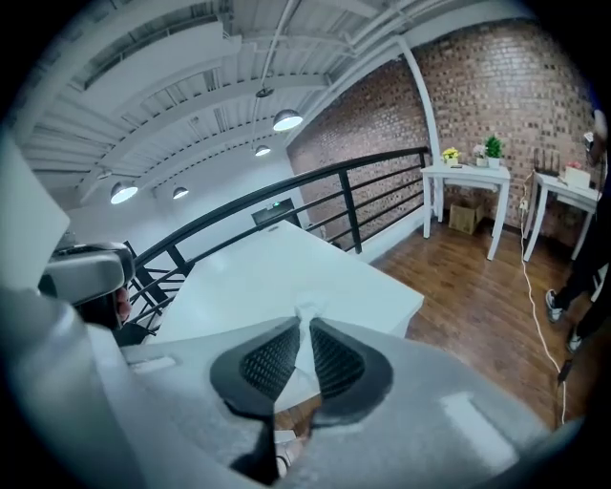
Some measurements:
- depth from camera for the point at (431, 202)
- ~69.5 in
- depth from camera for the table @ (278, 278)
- ~15.0 in
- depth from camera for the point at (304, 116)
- ~131.2 in
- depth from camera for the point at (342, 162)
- ~42.2 in
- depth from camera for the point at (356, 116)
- ~86.4 in
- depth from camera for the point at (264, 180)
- ~225.1 in
